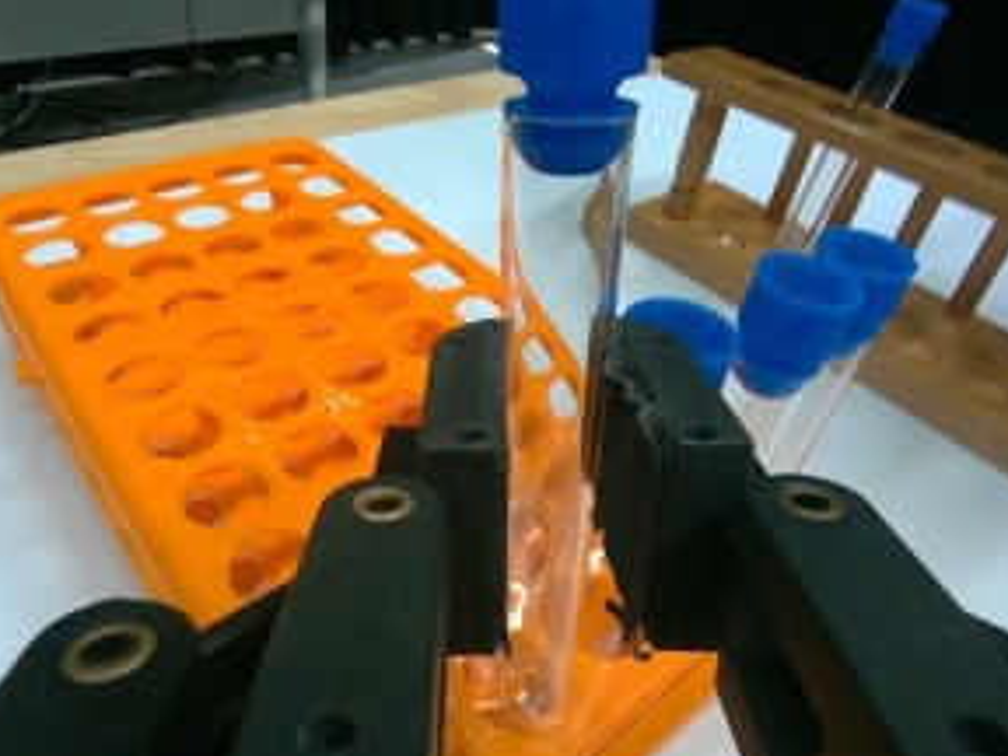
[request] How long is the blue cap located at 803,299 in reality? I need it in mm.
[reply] Approx. 22mm.
